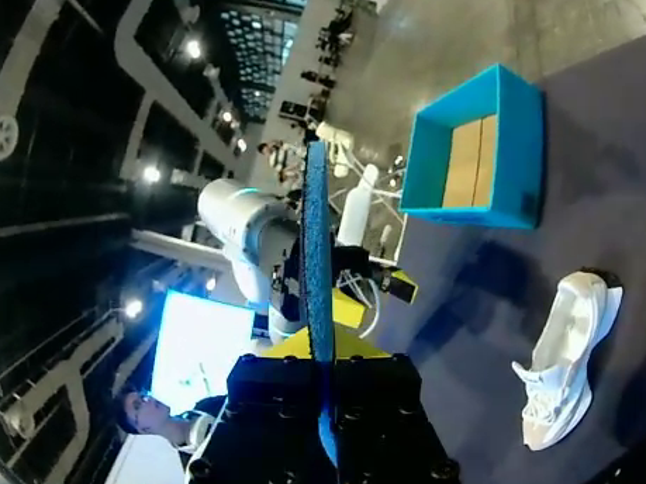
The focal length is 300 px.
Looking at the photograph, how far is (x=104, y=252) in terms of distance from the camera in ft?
16.498

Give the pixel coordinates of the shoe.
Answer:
(567, 358)

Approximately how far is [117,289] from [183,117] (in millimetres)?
4430

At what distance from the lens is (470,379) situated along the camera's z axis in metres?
0.548

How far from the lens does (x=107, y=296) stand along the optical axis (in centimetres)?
529.2

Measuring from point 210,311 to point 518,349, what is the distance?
187.2cm

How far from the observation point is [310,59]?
6.494 m

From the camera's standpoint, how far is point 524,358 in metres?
0.425

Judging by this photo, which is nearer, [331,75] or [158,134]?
[158,134]

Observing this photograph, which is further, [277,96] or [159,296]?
[277,96]

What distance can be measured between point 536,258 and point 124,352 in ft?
26.247

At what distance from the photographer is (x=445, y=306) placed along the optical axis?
718 mm

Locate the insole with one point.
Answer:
(317,231)

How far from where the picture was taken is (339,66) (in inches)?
264.26

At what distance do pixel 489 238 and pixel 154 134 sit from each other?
6857mm

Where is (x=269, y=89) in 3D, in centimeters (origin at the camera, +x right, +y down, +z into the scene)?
(-147.9, -413.9, 723.0)

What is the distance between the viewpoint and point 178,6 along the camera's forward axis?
4.156 metres

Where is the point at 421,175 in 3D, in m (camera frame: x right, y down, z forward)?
(0.278, -0.185, 0.787)

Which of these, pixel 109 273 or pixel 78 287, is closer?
pixel 78 287
